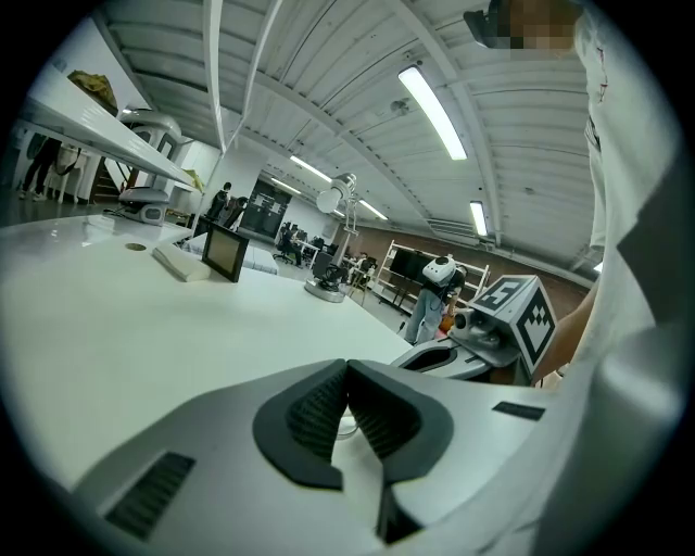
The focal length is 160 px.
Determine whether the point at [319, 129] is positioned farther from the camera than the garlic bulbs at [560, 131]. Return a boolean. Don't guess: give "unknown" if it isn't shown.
unknown
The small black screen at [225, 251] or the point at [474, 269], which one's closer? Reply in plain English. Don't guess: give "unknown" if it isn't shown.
Of the point at [474, 269] and the small black screen at [225, 251], the lower depth value goes to the small black screen at [225, 251].
